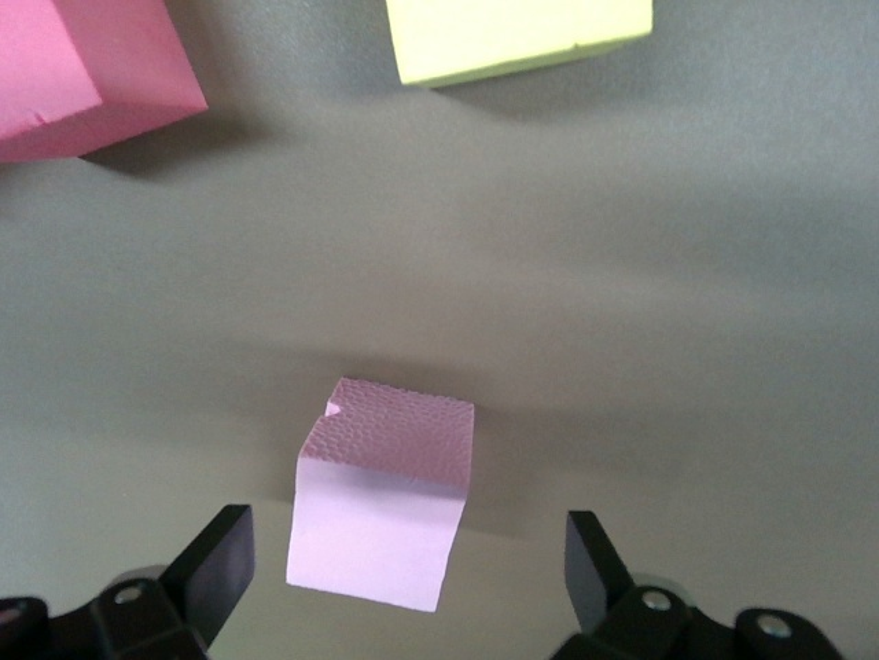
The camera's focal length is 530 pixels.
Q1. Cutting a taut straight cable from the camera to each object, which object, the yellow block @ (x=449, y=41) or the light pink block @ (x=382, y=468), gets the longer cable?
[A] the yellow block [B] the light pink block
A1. [B]

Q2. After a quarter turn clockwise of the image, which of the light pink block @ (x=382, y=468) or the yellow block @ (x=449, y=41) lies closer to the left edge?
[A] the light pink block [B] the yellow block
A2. [A]

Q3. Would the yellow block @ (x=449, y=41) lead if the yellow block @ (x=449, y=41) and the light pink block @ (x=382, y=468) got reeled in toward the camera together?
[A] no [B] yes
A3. [B]

